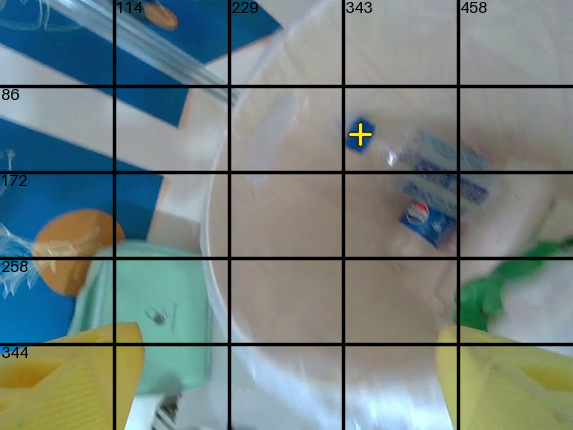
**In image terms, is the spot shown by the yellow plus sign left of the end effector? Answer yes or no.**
no

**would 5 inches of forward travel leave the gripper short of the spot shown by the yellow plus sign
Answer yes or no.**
yes

